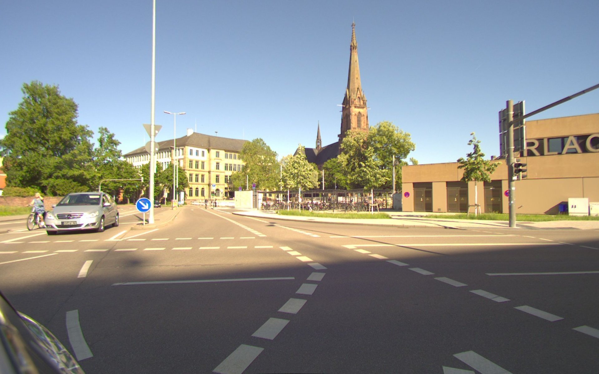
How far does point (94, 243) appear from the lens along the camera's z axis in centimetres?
905

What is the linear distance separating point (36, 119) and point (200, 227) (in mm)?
57823

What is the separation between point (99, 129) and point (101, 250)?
6259 centimetres

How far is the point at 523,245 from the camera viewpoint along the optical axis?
874cm

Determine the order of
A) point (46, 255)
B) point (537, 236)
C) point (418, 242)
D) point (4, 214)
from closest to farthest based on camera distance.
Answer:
1. point (46, 255)
2. point (418, 242)
3. point (537, 236)
4. point (4, 214)

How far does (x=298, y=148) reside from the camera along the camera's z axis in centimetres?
2733

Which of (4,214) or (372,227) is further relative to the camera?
(4,214)

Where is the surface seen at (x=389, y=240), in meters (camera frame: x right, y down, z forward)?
(3.00, 1.67, 9.85)

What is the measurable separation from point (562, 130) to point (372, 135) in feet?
171

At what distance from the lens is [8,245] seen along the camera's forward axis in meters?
8.86

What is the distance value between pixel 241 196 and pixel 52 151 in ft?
123

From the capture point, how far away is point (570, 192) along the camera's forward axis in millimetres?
23820

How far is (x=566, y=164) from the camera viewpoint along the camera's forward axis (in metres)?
24.0

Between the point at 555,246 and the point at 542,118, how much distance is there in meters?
21.5

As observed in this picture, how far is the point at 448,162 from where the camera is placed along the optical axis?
2878 centimetres

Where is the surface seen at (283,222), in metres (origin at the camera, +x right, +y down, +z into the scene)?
(-0.68, 2.08, 18.28)

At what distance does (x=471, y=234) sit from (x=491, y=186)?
19.0 metres

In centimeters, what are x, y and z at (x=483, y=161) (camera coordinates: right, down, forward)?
(1236, -157, 2042)

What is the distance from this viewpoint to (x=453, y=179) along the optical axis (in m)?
28.5

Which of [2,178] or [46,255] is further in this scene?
[2,178]

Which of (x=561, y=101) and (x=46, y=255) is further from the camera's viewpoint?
(x=561, y=101)

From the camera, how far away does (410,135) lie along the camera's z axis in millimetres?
77068

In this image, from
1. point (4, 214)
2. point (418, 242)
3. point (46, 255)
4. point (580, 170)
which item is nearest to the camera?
point (46, 255)
